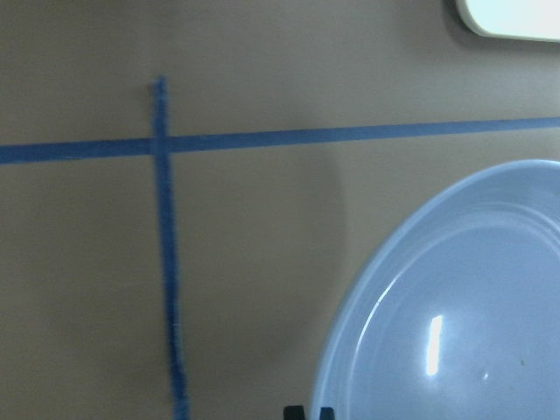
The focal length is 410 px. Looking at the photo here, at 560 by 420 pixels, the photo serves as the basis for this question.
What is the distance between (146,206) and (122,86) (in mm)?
70

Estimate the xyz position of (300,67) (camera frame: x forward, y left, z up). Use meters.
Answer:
(0.278, -0.014, 0.099)

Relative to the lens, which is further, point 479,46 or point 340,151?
point 479,46

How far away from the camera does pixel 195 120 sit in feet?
0.82

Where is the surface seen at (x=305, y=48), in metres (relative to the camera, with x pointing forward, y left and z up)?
(0.278, -0.017, 0.112)

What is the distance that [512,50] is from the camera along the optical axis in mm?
362

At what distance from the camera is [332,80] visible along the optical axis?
0.29m

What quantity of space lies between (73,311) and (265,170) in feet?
0.47

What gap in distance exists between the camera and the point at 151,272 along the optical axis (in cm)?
24.4

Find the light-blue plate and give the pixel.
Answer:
(454, 315)

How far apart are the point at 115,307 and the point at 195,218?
69mm

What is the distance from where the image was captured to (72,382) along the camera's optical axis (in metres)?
0.23

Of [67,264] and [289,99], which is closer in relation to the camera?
[67,264]

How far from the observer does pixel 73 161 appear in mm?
224

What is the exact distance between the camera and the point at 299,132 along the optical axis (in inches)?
11.04

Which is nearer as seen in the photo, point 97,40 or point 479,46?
point 97,40

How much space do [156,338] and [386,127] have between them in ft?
0.72

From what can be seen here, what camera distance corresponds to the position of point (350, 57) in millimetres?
293
